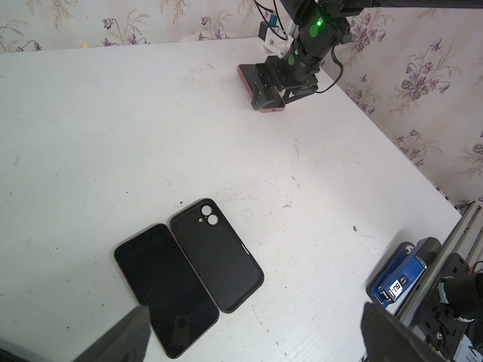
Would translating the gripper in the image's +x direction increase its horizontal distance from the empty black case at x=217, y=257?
Yes.
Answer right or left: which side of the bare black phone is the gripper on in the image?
Right.
